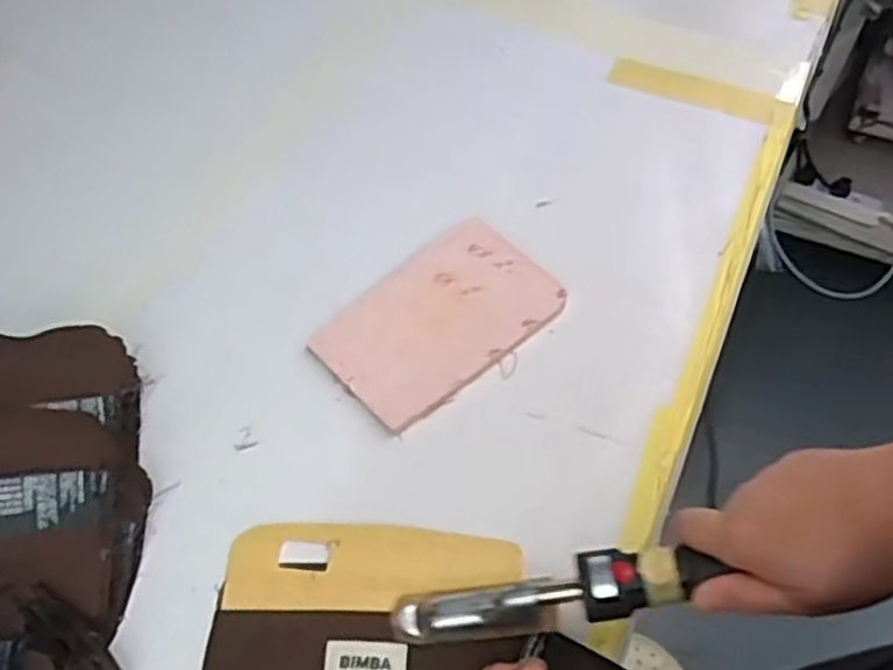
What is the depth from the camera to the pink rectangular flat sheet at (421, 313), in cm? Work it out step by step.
Edges: (352, 394), (528, 256)
True size parallel to the image plane ≈ 17.2 cm
Apparent size = √((528 - 352)² + (394 - 256)²) = 224 px
Focal length ≈ 810 px
Depth = focal length × true size / apparent size = 810 × 17.2 / 224 = 62.2 cm
